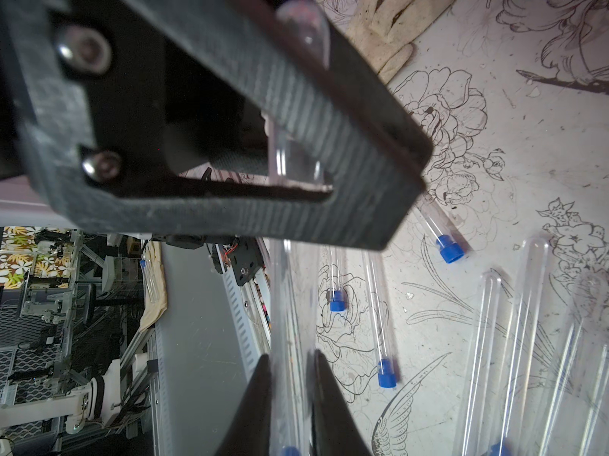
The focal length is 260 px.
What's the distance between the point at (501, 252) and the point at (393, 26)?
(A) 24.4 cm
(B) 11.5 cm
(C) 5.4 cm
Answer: A
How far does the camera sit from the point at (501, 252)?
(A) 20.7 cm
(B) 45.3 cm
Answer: A
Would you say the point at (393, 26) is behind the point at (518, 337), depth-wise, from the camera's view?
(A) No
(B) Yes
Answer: B
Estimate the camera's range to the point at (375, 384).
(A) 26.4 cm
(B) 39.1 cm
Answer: A
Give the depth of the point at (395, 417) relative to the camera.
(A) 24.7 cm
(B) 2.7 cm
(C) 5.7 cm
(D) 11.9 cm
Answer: A
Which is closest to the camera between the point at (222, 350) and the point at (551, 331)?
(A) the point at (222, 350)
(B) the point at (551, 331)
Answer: B
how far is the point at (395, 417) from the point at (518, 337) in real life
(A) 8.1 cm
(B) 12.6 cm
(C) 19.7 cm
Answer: B
